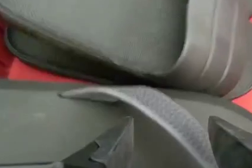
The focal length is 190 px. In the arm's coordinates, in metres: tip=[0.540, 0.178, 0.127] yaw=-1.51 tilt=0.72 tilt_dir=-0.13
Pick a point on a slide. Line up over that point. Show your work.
Slide: at (39, 129)
Where the gripper would land: (171, 122)
Gap right in the picture: about -0.082 m
Gap up in the picture: about -0.001 m
Picture right, in the arm's axes = (cos(yaw), sin(yaw)) = (cos(-1.51), sin(-1.51)) = (0.061, -0.998)
Picture up, in the arm's axes = (-sin(yaw), cos(yaw)) = (0.998, 0.061)
Move = gap right * picture right + gap up * picture up = -0.082 * (0.061, -0.998) + (-0.001) * (0.998, 0.061) = (-0.006, 0.082) m
New position = tip + move = (0.540, 0.178) + (-0.006, 0.082) = (0.534, 0.260) m
Distance to move = sqrt((-0.006)^2 + 0.082^2) = 0.082 m
Lined up before the move (within 0.02 m)? 0.082 >= 0.02, so no
